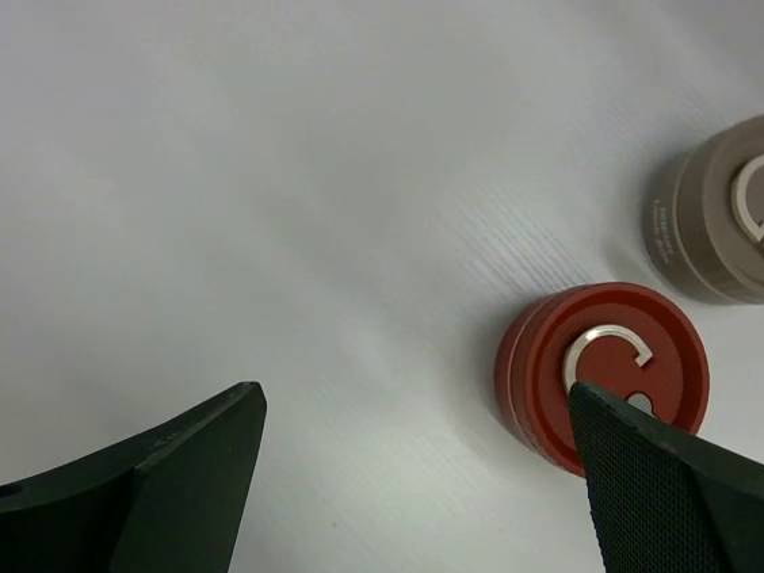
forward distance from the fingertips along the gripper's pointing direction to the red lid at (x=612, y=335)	4.3in
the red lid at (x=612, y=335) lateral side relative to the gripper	Right
